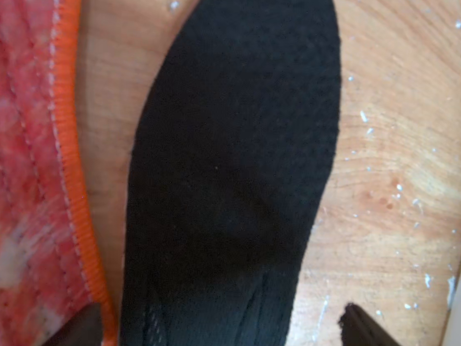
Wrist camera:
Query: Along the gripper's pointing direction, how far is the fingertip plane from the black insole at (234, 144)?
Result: around 32 millimeters
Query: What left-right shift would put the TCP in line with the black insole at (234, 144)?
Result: 6 millimeters to the right
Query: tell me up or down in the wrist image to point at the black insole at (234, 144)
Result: up
